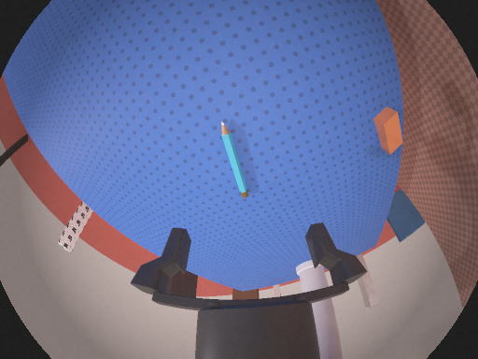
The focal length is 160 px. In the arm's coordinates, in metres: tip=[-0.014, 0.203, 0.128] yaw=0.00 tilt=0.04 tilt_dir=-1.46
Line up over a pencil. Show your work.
Pencil: at (233, 160)
Going straight down, the gripper lands at: (243, 155)
Gap right in the picture ≈ -0.010 m
Gap up in the picture ≈ 0.000 m
Picture right, in the arm's axes = (cos(yaw), sin(yaw)) = (cos(0.00), sin(0.00)) = (1.000, 0.000)
Picture up, in the arm's axes = (-sin(yaw), cos(yaw)) = (0.000, 1.000)
Move = gap right · picture right + gap up · picture up = -0.010 · (1.000, 0.000) + 0.000 · (0.000, 1.000) = (-0.010, 0.000) m
Target = tip + move = (-0.014, 0.203) + (-0.010, 0.000) = (-0.024, 0.203) m
Length of the move = √((-0.010)² + 0.000²) = 0.010 m
Lined up already (within 0.02 m)? 0.010 < 0.02, so yes
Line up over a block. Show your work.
Block: at (388, 129)
Going straight down, the gripper lands at: (243, 155)
Gap right in the picture ≈ 0.179 m
Gap up in the picture ≈ 0.056 m
Picture right, in the arm's axes = (cos(yaw), sin(yaw)) = (cos(0.00), sin(0.00)) = (1.000, 0.000)
Picture up, in the arm's axes = (-sin(yaw), cos(yaw)) = (0.000, 1.000)
Move = gap right · picture right + gap up · picture up = 0.179 · (1.000, 0.000) + 0.056 · (0.000, 1.000) = (0.179, 0.056) m
Target = tip + move = (-0.014, 0.203) + (0.179, 0.056) = (0.165, 0.259) m
Length of the move = √(0.179² + 0.056²) = 0.188 m
Lined up already (within 0.02 m)? 0.188 ≥ 0.02, so no
